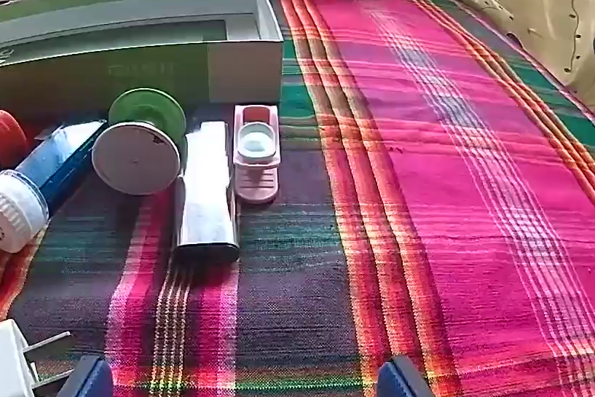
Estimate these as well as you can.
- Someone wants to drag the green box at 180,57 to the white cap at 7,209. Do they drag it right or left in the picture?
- Left
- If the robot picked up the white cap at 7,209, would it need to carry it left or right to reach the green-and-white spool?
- Right
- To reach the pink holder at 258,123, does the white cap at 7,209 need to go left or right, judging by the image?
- Right
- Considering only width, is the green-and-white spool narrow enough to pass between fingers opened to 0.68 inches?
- No
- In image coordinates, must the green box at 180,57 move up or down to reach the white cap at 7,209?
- Down
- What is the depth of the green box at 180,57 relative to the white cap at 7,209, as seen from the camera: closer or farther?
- Farther
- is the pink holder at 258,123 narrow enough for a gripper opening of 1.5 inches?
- Yes
